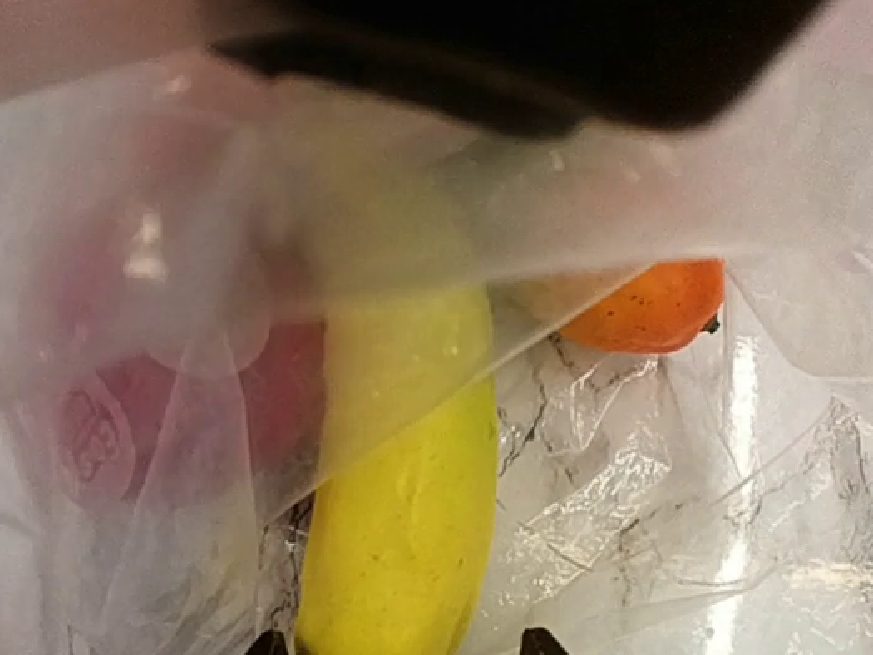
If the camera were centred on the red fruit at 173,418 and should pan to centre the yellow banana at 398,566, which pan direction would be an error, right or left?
Left.
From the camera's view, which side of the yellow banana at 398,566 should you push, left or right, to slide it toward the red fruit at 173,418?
Right.
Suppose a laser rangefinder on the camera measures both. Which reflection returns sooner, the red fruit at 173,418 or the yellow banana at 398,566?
The yellow banana.
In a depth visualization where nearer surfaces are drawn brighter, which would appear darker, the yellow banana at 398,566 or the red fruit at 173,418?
The red fruit.
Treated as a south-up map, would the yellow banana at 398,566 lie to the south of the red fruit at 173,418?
No.
